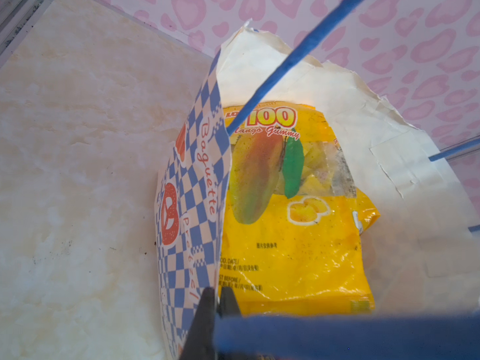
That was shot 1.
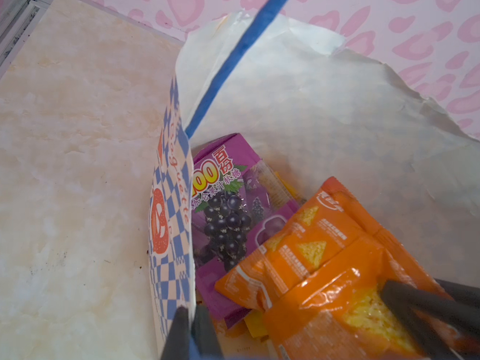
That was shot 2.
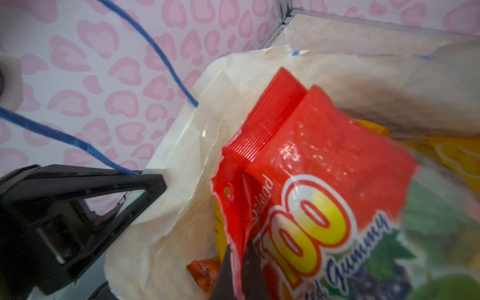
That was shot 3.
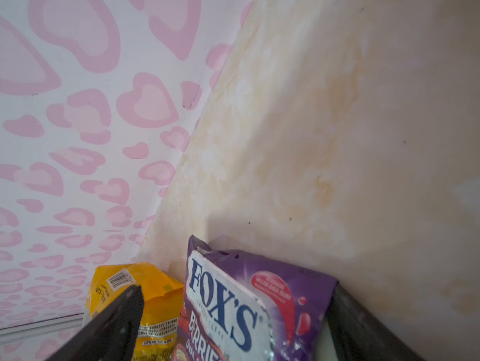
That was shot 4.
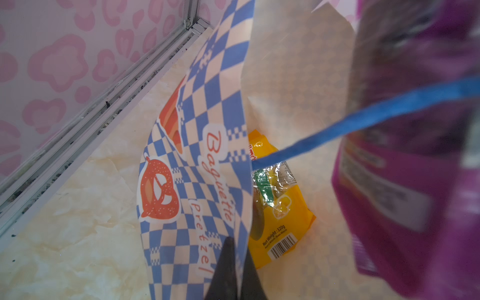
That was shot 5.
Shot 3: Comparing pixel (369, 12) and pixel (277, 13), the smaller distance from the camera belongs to pixel (369, 12).
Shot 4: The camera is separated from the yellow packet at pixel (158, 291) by 21.7 cm.
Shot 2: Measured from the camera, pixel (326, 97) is 23.8 cm away.
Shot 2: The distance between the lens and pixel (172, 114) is 12.1 cm.
